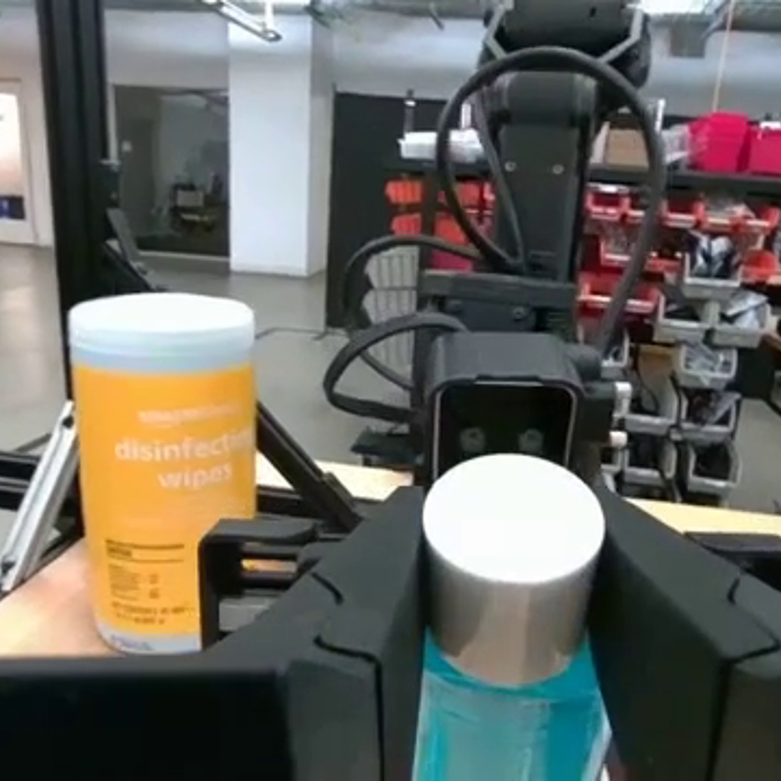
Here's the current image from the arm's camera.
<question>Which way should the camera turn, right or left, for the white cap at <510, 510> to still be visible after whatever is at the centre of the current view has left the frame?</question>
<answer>right</answer>
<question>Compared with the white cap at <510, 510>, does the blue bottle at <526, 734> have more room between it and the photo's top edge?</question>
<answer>yes</answer>
